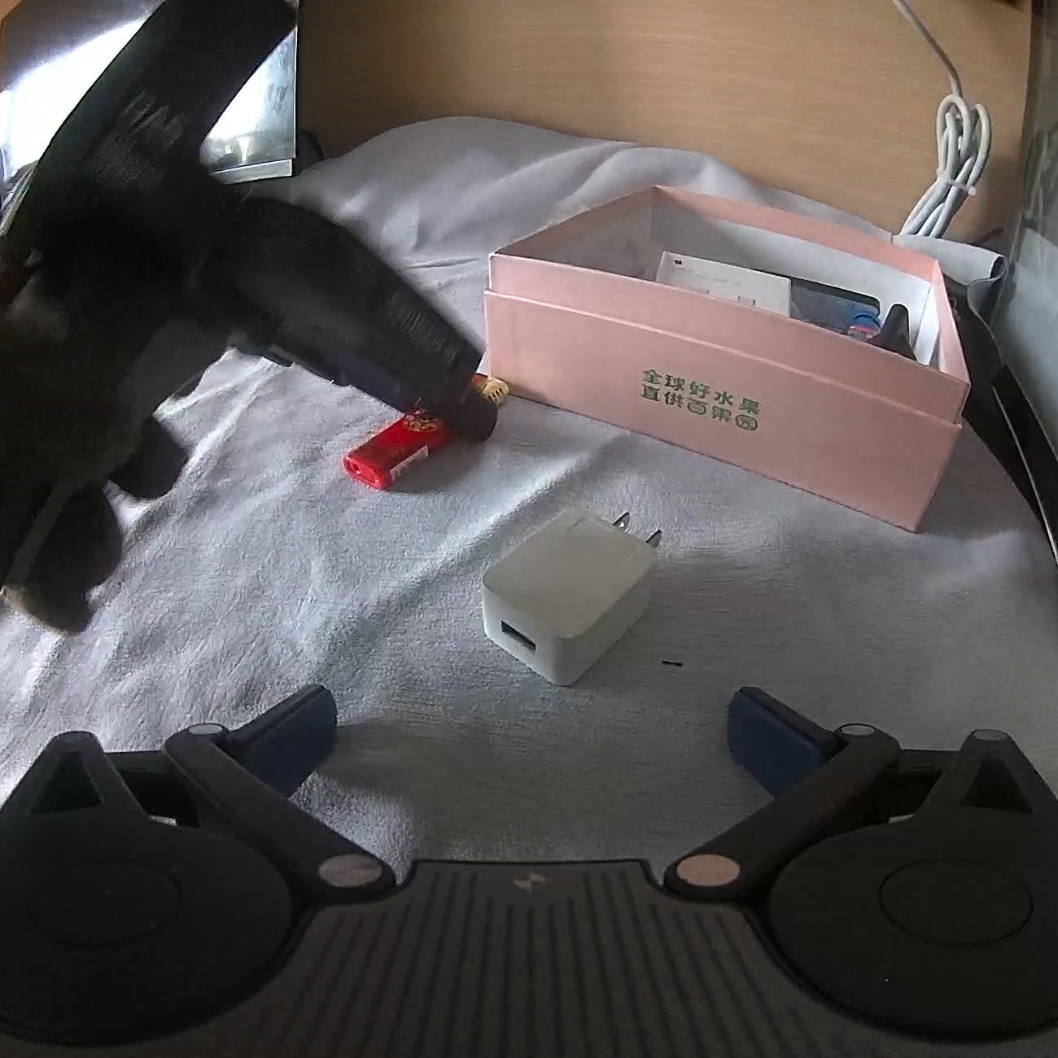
Does nudging the white charger at (566,598) on its right side, as the camera sees it, move it farther or closer, relative to the red lighter at (395,452)?
Answer: closer
After swapping the positions of the red lighter at (395,452) and the white charger at (566,598) in an editor, which side of the red lighter at (395,452) is the white charger at (566,598) on, left or right?
Answer: left
